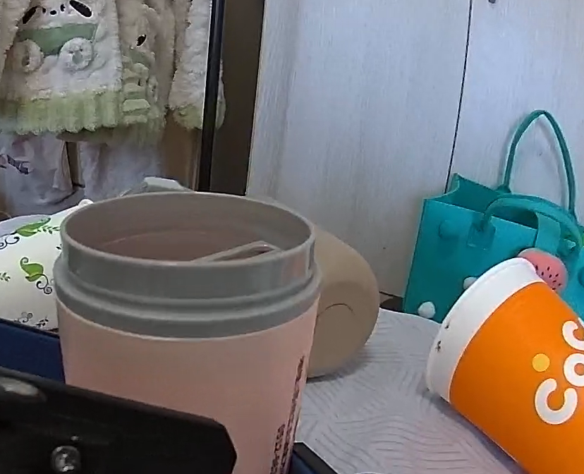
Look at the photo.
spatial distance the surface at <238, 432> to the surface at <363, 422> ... 162 mm
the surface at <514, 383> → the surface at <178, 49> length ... 842 mm
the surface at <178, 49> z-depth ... 899 mm
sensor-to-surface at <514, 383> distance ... 224 mm
